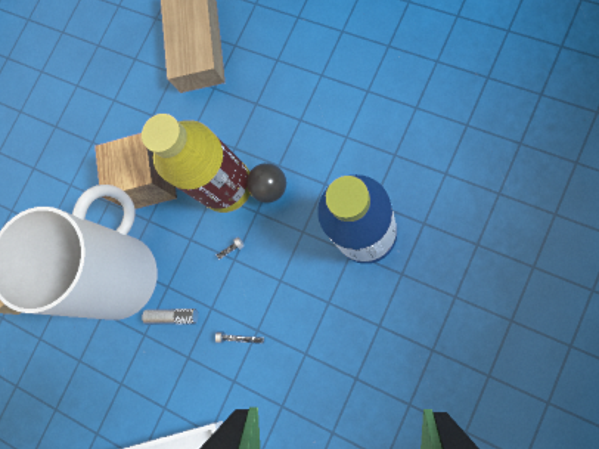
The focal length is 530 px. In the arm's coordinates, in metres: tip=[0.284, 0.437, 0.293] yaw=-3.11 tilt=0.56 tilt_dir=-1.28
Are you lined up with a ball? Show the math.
Ball: at (266, 182)
Going straight down, the gripper lands at: (401, 371)
Gap right in the image ≈ -0.116 m
Gap up in the image ≈ 0.165 m
Image right, in the arm's axes = (cos(yaw), sin(yaw)) = (cos(-3.11), sin(-3.11)) = (-1.000, -0.032)
Image up, in the arm's axes = (-sin(yaw), cos(yaw)) = (0.032, -1.000)
Move = gap right × image right + gap up × image up = -0.116 × (-1.000, -0.032) + 0.165 × (0.032, -1.000) = (0.121, -0.161) m
New position = tip + move = (0.284, 0.437) + (0.121, -0.161) = (0.405, 0.276) m
Length of the move = √(0.121² + (-0.161)²) = 0.201 m
Lined up (within 0.02 m)? 0.201 ≥ 0.02, so no
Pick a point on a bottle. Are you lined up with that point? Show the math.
Bottle: at (359, 217)
Going straight down, the gripper lands at: (401, 371)
Gap right in the image ≈ -0.023 m
Gap up in the image ≈ 0.110 m
Image right, in the arm's axes = (cos(yaw), sin(yaw)) = (cos(-3.11), sin(-3.11)) = (-1.000, -0.032)
Image up, in the arm's axes = (-sin(yaw), cos(yaw)) = (0.032, -1.000)
Move = gap right × image right + gap up × image up = -0.023 × (-1.000, -0.032) + 0.110 × (0.032, -1.000) = (0.027, -0.109) m
New position = tip + move = (0.284, 0.437) + (0.027, -0.109) = (0.311, 0.328) m
Length of the move = √(0.027² + (-0.109)²) = 0.112 m
Lined up (within 0.02 m)? 0.112 ≥ 0.02, so no
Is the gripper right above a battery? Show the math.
Battery: at (170, 316)
Going straight down, the gripper lands at: (401, 371)
Gap right in the image ≈ -0.212 m
Gap up in the image ≈ 0.047 m
Image right, in the arm's axes = (cos(yaw), sin(yaw)) = (cos(-3.11), sin(-3.11)) = (-1.000, -0.032)
Image up, in the arm's axes = (-sin(yaw), cos(yaw)) = (0.032, -1.000)
Move = gap right × image right + gap up × image up = -0.212 × (-1.000, -0.032) + 0.047 × (0.032, -1.000) = (0.214, -0.040) m
New position = tip + move = (0.284, 0.437) + (0.214, -0.040) = (0.498, 0.397) m
Length of the move = √(0.214² + (-0.040)²) = 0.218 m
Lined up (within 0.02 m)? 0.218 ≥ 0.02, so no
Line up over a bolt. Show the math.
Bolt: at (241, 338)
Going straight down, the gripper lands at: (401, 371)
Gap right in the image ≈ -0.144 m
Gap up in the image ≈ 0.027 m
Image right, in the arm's axes = (cos(yaw), sin(yaw)) = (cos(-3.11), sin(-3.11)) = (-1.000, -0.032)
Image up, in the arm's axes = (-sin(yaw), cos(yaw)) = (0.032, -1.000)
Move = gap right × image right + gap up × image up = -0.144 × (-1.000, -0.032) + 0.027 × (0.032, -1.000) = (0.145, -0.022) m
New position = tip + move = (0.284, 0.437) + (0.145, -0.022) = (0.429, 0.415) m
Length of the move = √(0.145² + (-0.022)²) = 0.147 m
Lined up before the move (within 0.02 m)? 0.147 ≥ 0.02, so no
